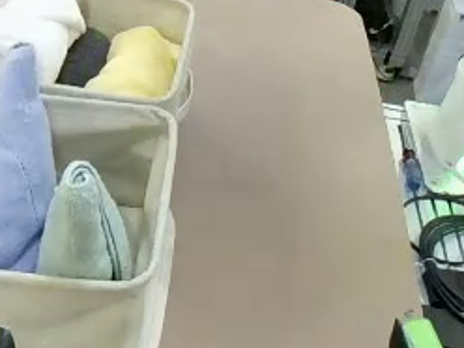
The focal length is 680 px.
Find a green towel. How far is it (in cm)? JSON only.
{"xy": [87, 246], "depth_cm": 48.4}
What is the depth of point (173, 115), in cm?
69.3
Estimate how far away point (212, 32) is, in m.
1.020
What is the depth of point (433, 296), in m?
0.867
